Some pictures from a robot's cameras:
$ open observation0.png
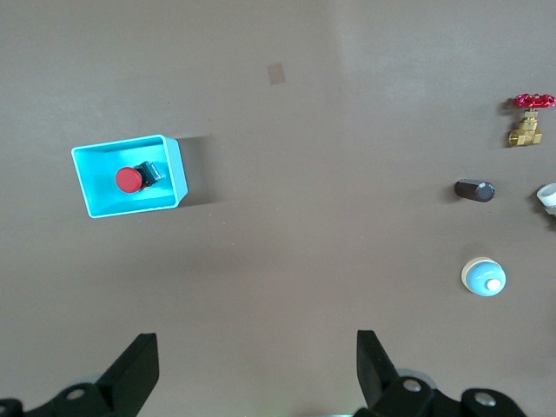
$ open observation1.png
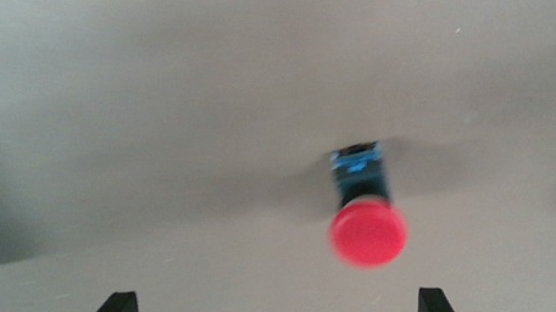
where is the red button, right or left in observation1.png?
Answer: right
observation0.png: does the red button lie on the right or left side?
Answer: left
